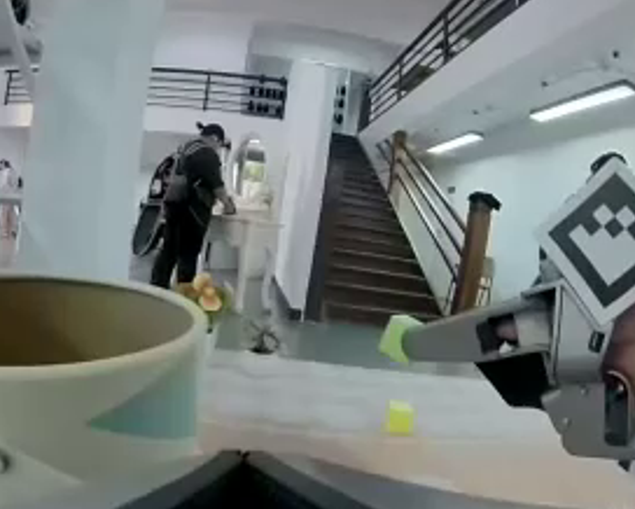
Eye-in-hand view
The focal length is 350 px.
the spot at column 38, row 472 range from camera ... 7 cm
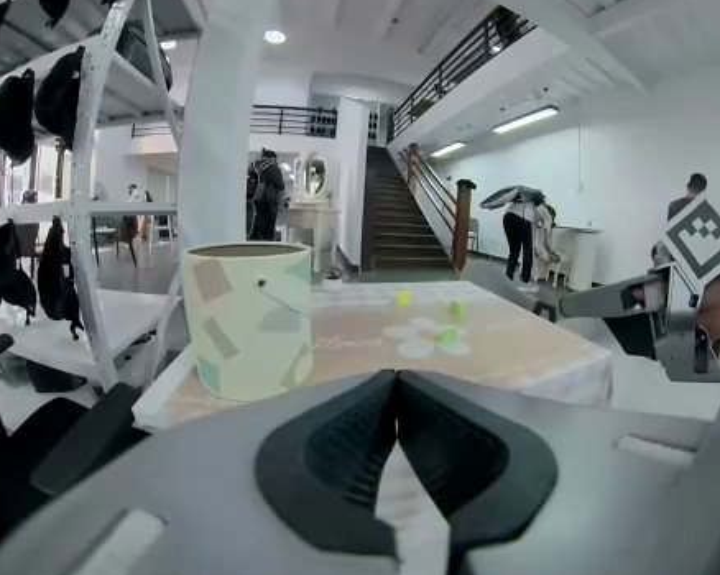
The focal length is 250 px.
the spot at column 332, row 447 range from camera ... 7 cm
